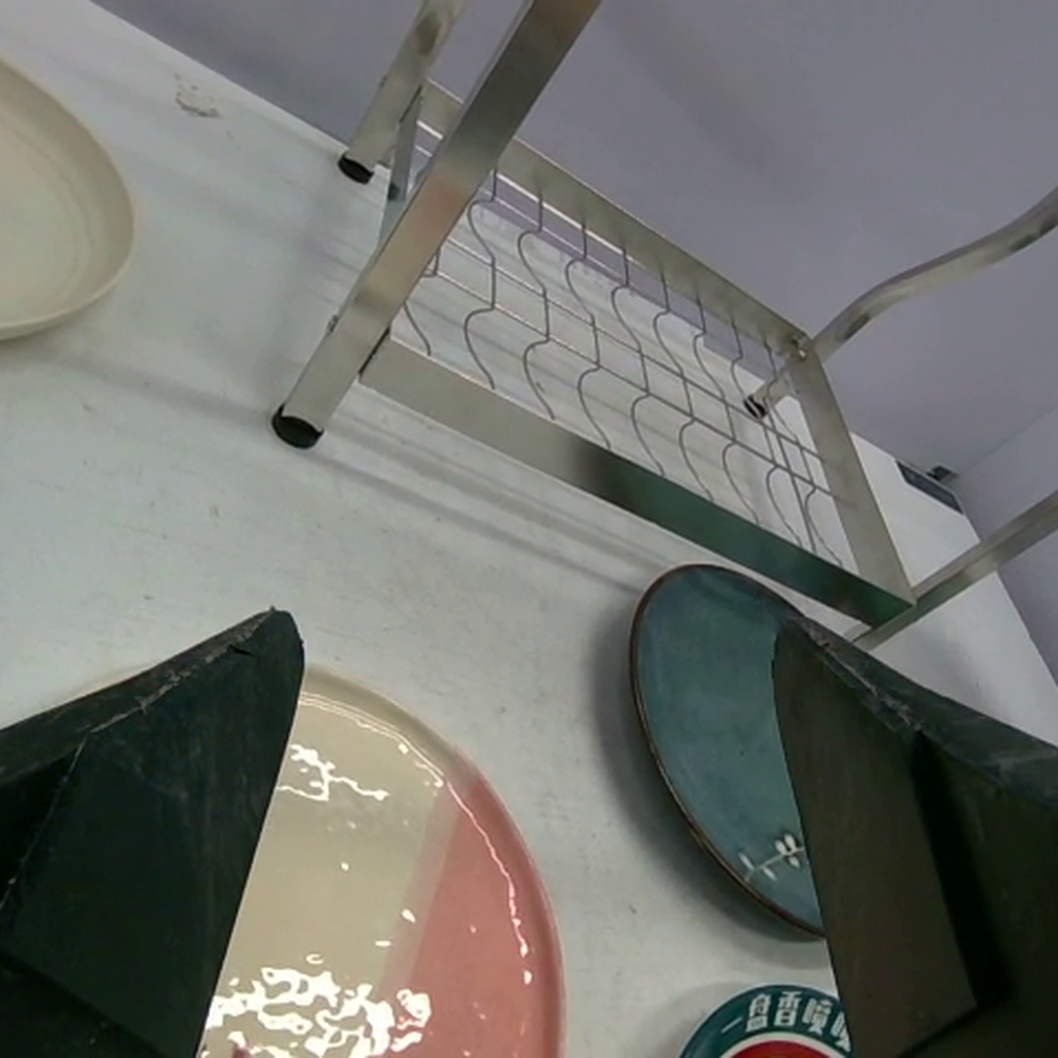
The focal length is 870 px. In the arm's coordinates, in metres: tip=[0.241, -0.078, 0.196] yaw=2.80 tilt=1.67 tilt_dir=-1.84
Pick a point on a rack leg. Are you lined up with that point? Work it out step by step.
Rack leg: at (543, 34)
Spot straight below the gripper: (167, 961)
Error right in the picture: about -0.025 m (measured in the arm's xy plane; from this camera angle, the point appears right of the landing spot)
Error up in the picture: about 0.230 m
Picture right, in the arm's axes = (cos(yaw), sin(yaw)) = (cos(2.80), sin(2.80)) = (-0.942, 0.335)
Picture up, in the arm's axes = (-sin(yaw), cos(yaw)) = (-0.335, -0.942)
Move = error right * picture right + error up * picture up = -0.025 * (-0.942, 0.335) + 0.230 * (-0.335, -0.942) = (-0.054, -0.225) m
New position = tip + move = (0.241, -0.078) + (-0.054, -0.225) = (0.187, -0.303) m
Distance to move = sqrt((-0.054)^2 + (-0.225)^2) = 0.231 m
Lined up (within 0.02 m)? 0.231 >= 0.02, so no
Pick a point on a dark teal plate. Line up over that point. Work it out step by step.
Dark teal plate: at (708, 622)
Spot straight below the gripper: (167, 961)
Error right in the picture: about 0.226 m
Error up in the picture: about 0.229 m
Picture right, in the arm's axes = (cos(yaw), sin(yaw)) = (cos(2.80), sin(2.80)) = (-0.942, 0.335)
Picture up, in the arm's axes = (-sin(yaw), cos(yaw)) = (-0.335, -0.942)
Move = error right * picture right + error up * picture up = 0.226 * (-0.942, 0.335) + 0.229 * (-0.335, -0.942) = (-0.290, -0.140) m
New position = tip + move = (0.241, -0.078) + (-0.290, -0.140) = (-0.049, -0.218) m
Distance to move = sqrt((-0.290)^2 + (-0.140)^2) = 0.322 m
Already lined up (within 0.02 m)? 0.322 >= 0.02, so no
